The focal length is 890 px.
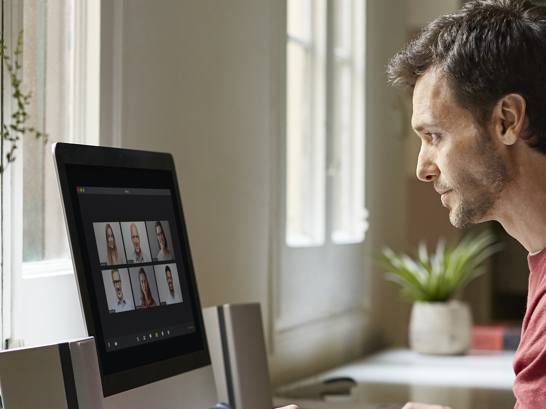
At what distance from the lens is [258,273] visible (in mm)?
2771

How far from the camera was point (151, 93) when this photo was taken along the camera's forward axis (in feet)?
6.94

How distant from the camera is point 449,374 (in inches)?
121

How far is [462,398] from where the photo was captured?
2.60 meters

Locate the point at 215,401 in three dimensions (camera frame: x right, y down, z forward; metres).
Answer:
(-0.11, 0.38, 1.72)

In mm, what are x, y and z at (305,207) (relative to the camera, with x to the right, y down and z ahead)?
(125, 10, 3392)

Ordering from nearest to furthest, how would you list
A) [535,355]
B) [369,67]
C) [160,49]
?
[535,355] → [160,49] → [369,67]

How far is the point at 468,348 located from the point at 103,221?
2.52 metres

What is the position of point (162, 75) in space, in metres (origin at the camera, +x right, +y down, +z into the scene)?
(-0.27, -0.31, 2.16)

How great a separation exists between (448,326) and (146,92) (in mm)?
1912

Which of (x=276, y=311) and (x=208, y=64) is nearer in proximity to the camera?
(x=208, y=64)

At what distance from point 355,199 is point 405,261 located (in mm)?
347

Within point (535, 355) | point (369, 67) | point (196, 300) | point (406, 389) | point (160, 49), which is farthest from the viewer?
point (369, 67)

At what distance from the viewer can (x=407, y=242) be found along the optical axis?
4355 millimetres

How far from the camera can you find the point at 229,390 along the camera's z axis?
1817 mm

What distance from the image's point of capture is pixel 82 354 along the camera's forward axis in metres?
1.29

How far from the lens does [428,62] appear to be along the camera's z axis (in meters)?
1.52

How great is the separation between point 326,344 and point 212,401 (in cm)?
171

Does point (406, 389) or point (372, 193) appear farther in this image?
point (372, 193)

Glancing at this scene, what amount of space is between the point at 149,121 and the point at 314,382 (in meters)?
1.11

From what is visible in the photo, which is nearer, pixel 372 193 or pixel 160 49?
pixel 160 49

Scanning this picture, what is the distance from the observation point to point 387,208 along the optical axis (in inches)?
166

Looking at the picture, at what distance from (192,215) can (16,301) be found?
2.17 ft
